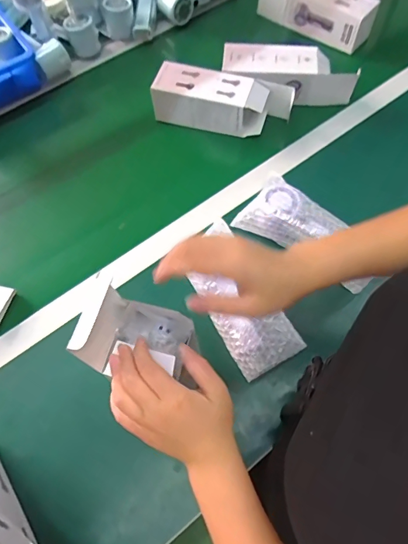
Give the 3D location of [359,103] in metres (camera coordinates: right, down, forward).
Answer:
(0.294, -0.320, 0.755)

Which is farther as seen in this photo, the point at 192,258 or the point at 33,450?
the point at 33,450

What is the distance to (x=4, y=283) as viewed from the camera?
0.585 meters

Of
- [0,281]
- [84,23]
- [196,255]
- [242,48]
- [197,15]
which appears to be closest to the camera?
[196,255]

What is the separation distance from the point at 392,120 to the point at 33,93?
0.709 meters

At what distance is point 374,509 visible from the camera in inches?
7.66

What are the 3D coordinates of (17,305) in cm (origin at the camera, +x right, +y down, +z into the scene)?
(-27.1, 4.8, 58.1)

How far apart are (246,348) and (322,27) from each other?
2.264 feet

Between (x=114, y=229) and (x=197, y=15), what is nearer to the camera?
(x=114, y=229)

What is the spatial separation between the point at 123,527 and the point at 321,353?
1.074 feet

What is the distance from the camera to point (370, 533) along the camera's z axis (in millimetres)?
190

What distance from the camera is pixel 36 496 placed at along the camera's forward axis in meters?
0.466

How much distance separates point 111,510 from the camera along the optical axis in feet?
1.529

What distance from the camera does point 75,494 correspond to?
1.544 ft

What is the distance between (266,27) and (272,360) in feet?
2.544

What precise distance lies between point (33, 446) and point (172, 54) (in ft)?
2.771

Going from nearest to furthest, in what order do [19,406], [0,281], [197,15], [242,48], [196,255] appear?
[196,255] → [19,406] → [0,281] → [242,48] → [197,15]

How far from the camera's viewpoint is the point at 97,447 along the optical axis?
0.488m

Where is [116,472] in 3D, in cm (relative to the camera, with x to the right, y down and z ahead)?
(-10.6, 24.1, 48.0)

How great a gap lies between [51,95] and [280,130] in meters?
0.457

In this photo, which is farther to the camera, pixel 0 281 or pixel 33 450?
pixel 0 281

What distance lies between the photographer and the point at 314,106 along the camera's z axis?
2.440ft

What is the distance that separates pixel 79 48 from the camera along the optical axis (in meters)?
0.804
